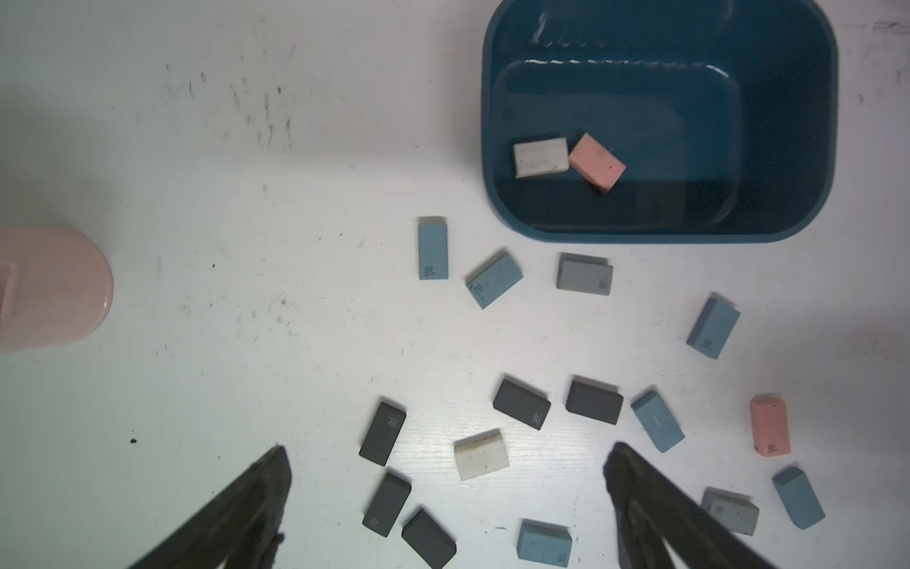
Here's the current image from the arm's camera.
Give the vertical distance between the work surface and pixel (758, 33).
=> It's 4.1 centimetres up.
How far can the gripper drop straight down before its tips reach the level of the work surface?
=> The tips are 18.6 centimetres up.
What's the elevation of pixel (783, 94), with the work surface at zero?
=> It's 3.9 centimetres up.
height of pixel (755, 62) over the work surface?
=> Its height is 2.7 centimetres.
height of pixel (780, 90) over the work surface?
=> Its height is 3.6 centimetres.
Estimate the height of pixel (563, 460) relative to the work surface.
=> Its height is 0.0 centimetres.
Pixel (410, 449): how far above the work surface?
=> It's 0.0 centimetres up.
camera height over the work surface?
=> The camera is at 27.9 centimetres.
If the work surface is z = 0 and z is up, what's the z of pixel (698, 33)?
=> Its height is 3.3 centimetres.
